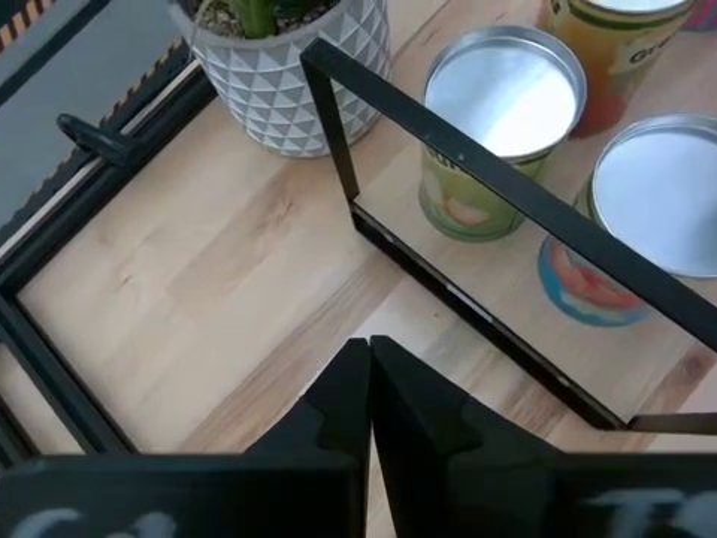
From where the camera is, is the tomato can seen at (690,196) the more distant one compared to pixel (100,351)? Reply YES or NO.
NO.
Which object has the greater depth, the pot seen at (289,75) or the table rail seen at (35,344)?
The table rail.
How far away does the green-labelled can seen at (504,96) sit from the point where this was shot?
Around 21.9 centimeters.
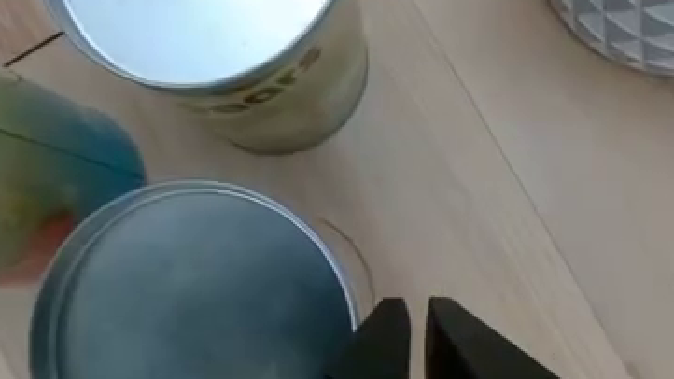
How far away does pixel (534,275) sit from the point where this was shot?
Around 25.6 centimeters.
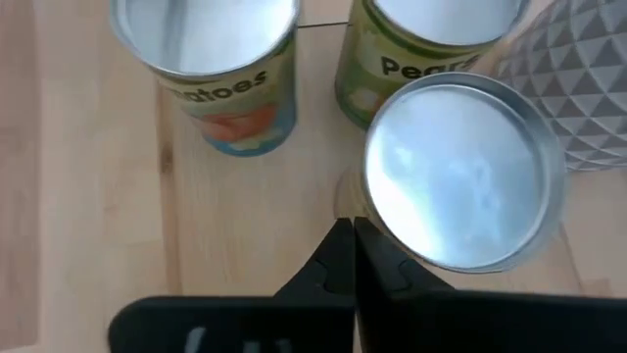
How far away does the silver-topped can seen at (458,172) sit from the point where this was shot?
Around 10.9 centimeters.
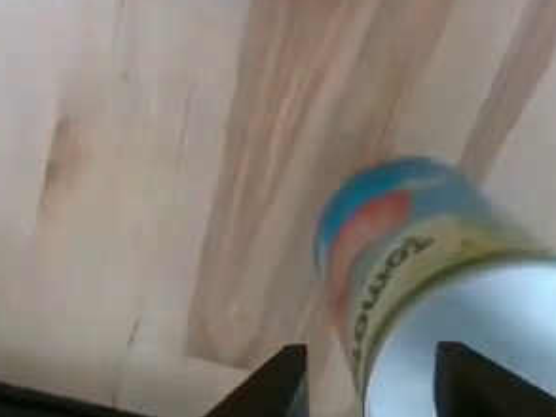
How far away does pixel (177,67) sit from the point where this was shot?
Around 20.7 centimeters.
